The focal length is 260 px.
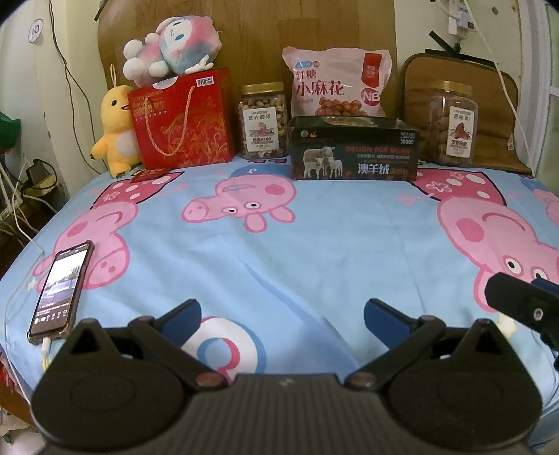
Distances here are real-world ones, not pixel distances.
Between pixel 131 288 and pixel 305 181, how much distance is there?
0.273 meters

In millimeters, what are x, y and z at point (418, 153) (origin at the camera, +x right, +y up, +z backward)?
(196, 129, -336)

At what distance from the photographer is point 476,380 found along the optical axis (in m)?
0.044

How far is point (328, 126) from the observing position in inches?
13.10

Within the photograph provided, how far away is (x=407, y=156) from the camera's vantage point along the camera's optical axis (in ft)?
1.119

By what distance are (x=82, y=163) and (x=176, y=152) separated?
1.385ft

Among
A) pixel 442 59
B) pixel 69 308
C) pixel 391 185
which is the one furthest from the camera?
pixel 442 59

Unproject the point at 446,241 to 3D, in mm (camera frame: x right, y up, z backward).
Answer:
(174, -1, -244)

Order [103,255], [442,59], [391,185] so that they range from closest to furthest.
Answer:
[103,255] → [391,185] → [442,59]

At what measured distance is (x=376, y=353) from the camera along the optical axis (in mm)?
164

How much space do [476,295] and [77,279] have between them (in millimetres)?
418

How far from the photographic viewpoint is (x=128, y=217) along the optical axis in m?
0.337

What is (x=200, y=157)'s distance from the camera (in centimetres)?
48.7

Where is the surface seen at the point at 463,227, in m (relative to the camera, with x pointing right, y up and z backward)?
(0.211, 0.016, -0.259)

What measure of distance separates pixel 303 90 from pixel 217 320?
1.489 feet

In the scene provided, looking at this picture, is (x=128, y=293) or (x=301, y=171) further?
(x=301, y=171)

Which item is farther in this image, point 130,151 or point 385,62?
point 130,151

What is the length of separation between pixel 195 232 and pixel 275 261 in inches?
4.37

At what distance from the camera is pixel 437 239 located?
248 mm

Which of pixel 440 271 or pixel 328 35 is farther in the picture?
pixel 328 35

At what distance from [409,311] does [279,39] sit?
0.559 m

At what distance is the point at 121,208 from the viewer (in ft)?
1.201

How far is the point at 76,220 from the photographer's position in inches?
14.17
